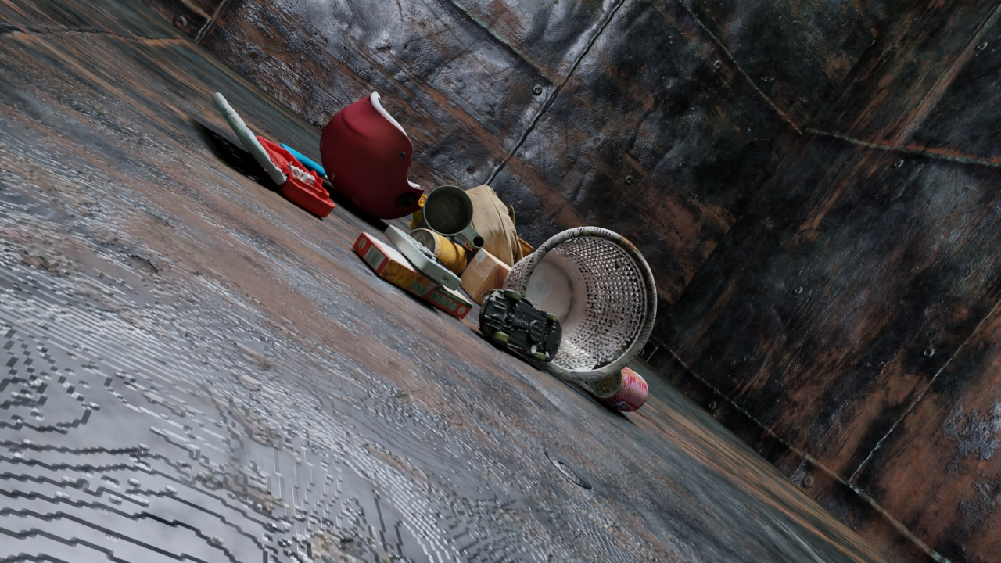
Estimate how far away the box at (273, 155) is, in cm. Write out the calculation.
Opposite edges: (214, 102), (336, 205)
Real size: about 20.9 cm
Apparent size = sqrt((336 - 214)^2 + (205 - 102)^2) = 160 px
Focal length: about 720 px
Depth = focal length * real size / apparent size = 720 * 20.9 / 160 = 94.0 cm
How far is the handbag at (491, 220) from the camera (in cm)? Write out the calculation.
Opposite edges: (477, 186), (511, 266)
Real size: about 16.7 cm
Apparent size = sqrt((511 - 477)^2 + (266 - 186)^2) = 87 px
Depth = focal length * real size / apparent size = 720 * 16.7 / 87 = 138.2 cm
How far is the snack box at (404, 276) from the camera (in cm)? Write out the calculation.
Opposite edges: (354, 242), (466, 315)
Real size: about 16.8 cm
Apparent size = sqrt((466 - 354)^2 + (315 - 242)^2) = 134 px
Depth = focal length * real size / apparent size = 720 * 16.8 / 134 = 90.3 cm
